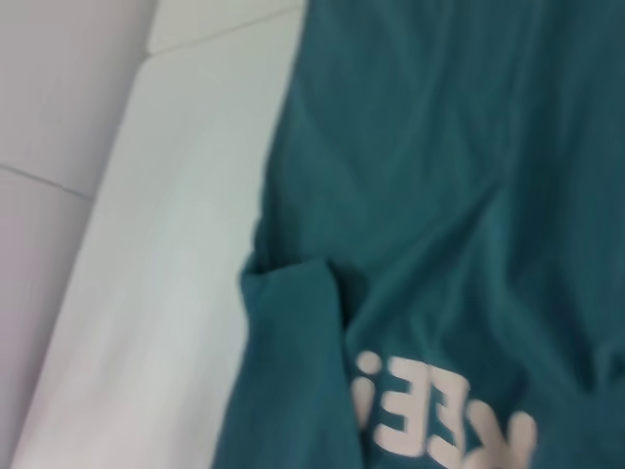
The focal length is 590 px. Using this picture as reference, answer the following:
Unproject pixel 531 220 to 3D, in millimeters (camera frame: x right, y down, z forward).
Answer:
(112, -9, 314)

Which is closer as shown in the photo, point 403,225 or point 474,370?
point 474,370

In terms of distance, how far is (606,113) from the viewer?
0.307 meters

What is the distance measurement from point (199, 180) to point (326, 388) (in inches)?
12.17

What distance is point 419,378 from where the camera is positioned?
35.0cm

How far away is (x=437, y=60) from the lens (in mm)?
409

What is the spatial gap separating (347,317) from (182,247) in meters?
0.264

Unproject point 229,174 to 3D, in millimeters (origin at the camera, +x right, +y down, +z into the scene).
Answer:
(-86, -61, 575)

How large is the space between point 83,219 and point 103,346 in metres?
0.249

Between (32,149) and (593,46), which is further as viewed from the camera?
(32,149)

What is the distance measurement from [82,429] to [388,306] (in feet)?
1.430

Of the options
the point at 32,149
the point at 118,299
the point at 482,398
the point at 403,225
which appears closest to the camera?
the point at 482,398

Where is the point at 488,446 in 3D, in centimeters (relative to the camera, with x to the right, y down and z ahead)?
(8.4, 10.3, 29.4)

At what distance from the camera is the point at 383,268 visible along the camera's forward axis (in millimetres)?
384

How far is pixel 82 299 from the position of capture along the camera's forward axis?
0.736 m

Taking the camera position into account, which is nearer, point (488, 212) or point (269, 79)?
point (488, 212)

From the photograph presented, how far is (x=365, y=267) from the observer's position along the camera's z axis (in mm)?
396

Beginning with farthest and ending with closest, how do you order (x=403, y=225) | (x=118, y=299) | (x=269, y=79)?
1. (x=118, y=299)
2. (x=269, y=79)
3. (x=403, y=225)

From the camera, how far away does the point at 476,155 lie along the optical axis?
363mm

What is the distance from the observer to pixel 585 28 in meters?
0.329

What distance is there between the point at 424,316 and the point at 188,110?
0.428 m

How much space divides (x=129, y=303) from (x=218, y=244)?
0.520 ft

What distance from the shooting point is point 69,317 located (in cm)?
74.8
